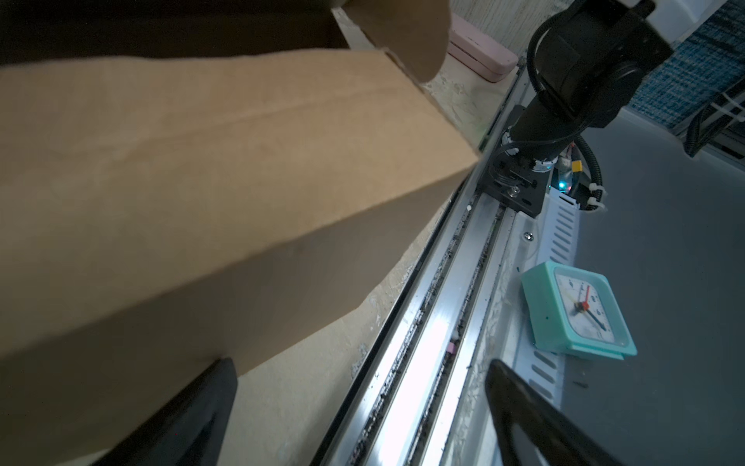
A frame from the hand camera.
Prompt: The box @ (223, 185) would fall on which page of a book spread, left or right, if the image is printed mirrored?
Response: Right.

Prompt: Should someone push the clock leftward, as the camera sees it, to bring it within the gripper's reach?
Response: Yes.

